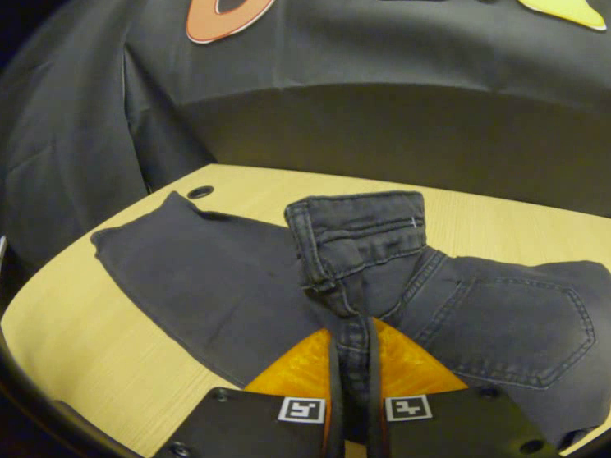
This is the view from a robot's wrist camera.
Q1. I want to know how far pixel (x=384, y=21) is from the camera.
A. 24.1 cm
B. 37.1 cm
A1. A

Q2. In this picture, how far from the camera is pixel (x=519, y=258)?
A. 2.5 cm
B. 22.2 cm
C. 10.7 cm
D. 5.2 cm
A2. B

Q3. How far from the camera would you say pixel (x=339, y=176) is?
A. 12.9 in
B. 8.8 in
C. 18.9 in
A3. C

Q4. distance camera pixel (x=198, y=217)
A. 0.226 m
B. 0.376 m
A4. B

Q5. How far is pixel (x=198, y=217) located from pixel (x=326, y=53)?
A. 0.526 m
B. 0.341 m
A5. B

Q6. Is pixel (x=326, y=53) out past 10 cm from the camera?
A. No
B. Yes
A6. B

